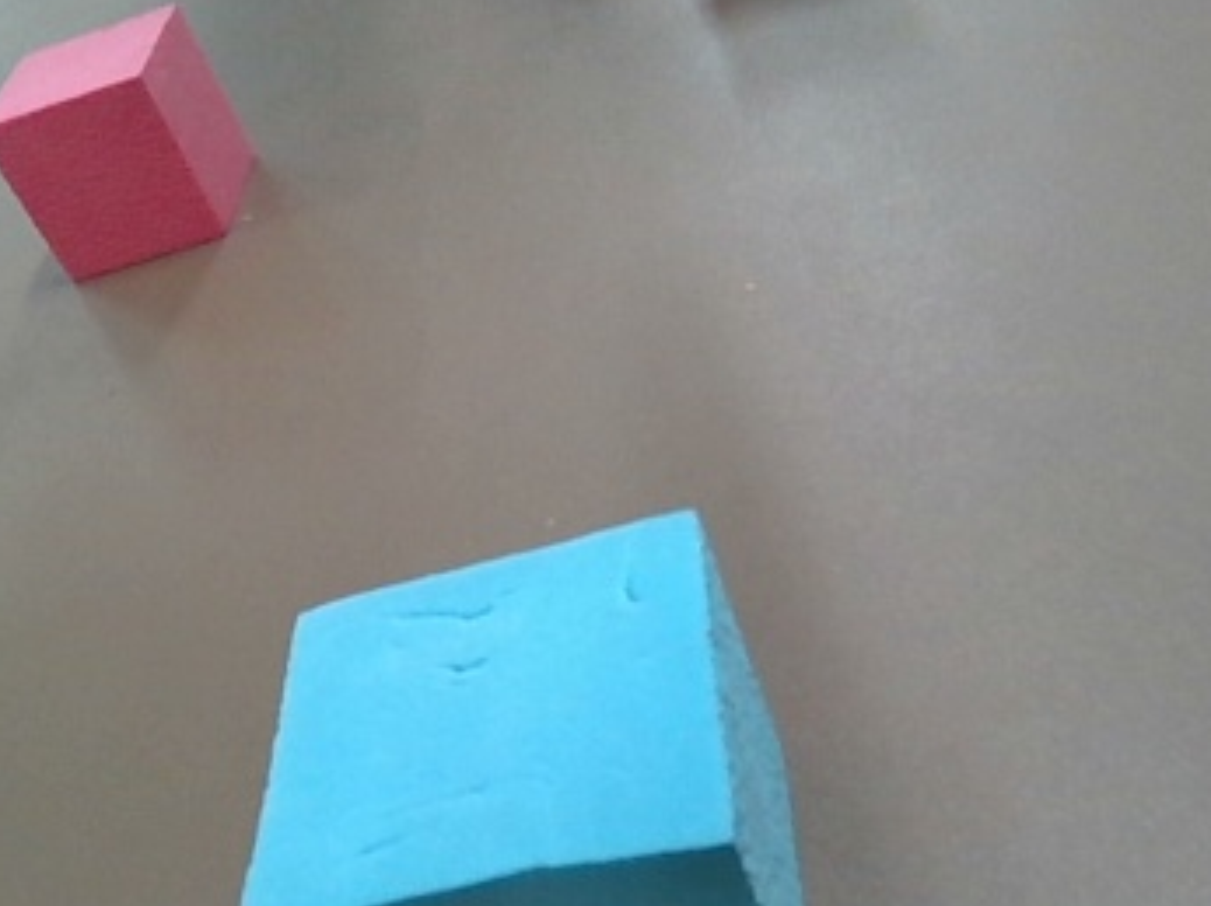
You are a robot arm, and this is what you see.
Give me the width of the red cube at pixel <110, 131>, please. Round it.
Answer: Roughly 3 inches.
